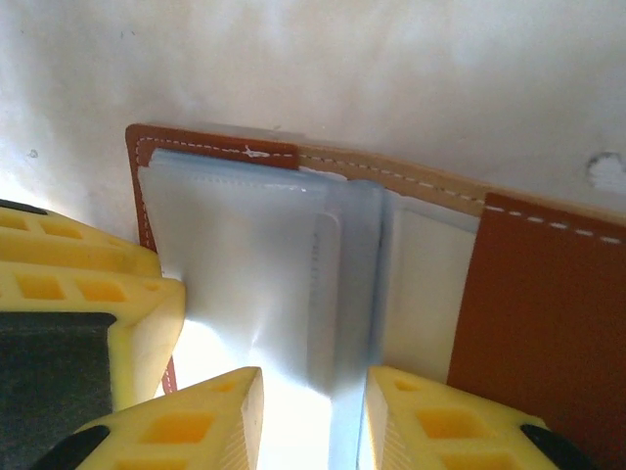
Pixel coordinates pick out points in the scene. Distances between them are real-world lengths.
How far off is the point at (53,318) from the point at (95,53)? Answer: roughly 3.3 inches
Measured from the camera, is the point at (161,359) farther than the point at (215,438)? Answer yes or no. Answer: yes
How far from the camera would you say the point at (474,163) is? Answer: roughly 2.9 inches
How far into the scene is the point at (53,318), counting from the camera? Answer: roughly 2.6 inches
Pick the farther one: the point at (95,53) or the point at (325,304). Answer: the point at (95,53)
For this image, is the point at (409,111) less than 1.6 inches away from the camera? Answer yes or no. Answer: no
